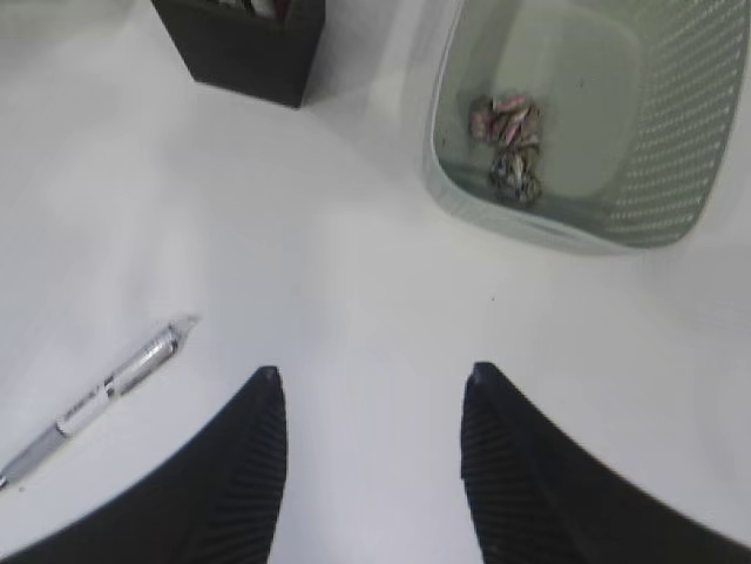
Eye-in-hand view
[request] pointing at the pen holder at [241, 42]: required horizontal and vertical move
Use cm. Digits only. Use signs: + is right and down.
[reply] [-6.7, -5.0]
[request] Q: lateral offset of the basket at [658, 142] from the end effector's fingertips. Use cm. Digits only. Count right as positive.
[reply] 18.3
